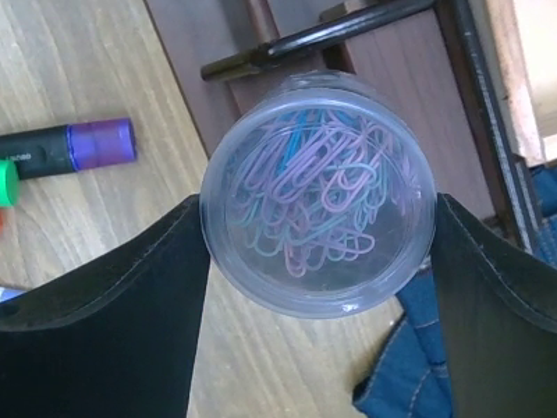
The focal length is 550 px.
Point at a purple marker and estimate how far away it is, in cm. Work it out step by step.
Position in the image: (56, 151)
Endpoints: (27, 131), (35, 178)
Apparent size = √((35 − 27)² + (178 − 131)²) = 48 px
Physical size ≈ 2.6 cm
Distance = focal length × physical size / apparent size = 550 × 2.6 / 48 = 29.8 cm
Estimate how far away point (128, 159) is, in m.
0.309
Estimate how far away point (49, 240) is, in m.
0.318
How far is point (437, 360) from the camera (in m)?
0.372
